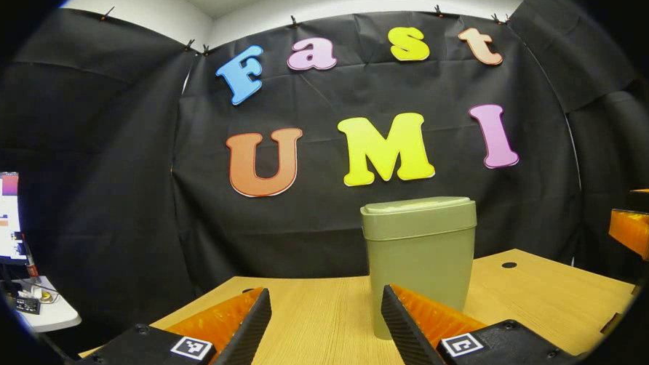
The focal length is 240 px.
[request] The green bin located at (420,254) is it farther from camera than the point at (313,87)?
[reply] Nope
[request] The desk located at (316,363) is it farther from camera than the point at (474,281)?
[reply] Nope
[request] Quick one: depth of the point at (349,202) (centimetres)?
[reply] About 79.9 cm
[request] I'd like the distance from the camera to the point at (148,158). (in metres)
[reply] About 0.691 m
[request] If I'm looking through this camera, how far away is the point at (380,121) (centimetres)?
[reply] About 82.8 cm
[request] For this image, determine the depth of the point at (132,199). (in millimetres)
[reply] About 605 mm
